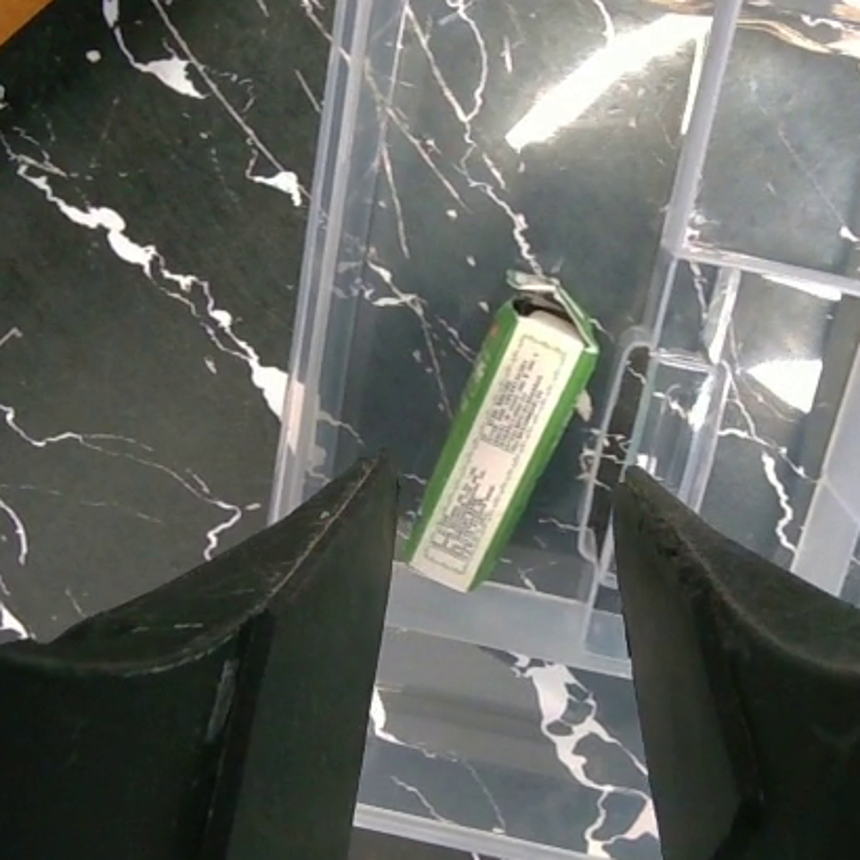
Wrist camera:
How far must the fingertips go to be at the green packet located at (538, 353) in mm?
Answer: roughly 25 mm
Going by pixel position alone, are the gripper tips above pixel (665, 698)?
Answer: yes
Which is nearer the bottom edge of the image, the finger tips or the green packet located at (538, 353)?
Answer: the finger tips
